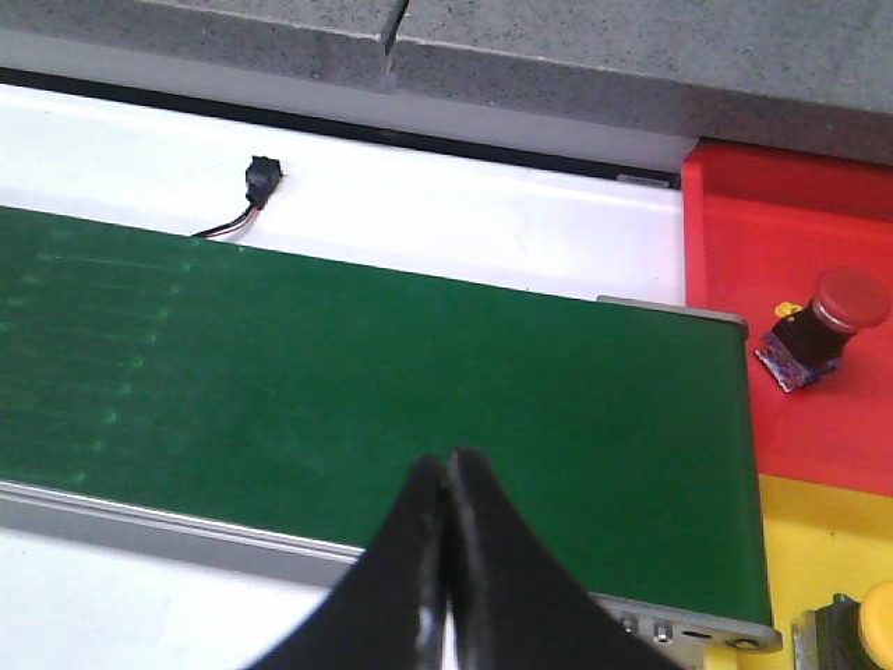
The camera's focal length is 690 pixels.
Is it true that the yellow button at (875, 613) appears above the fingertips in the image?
no
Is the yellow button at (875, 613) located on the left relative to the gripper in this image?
no
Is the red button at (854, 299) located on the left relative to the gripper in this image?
no
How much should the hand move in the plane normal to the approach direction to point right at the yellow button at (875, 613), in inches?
right by 7 in / down by 5 in
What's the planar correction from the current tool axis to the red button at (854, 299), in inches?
right by 8 in / down by 2 in
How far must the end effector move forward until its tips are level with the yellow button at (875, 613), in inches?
5 in
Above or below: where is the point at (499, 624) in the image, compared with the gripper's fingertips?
below
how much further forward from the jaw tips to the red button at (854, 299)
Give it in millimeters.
246 mm
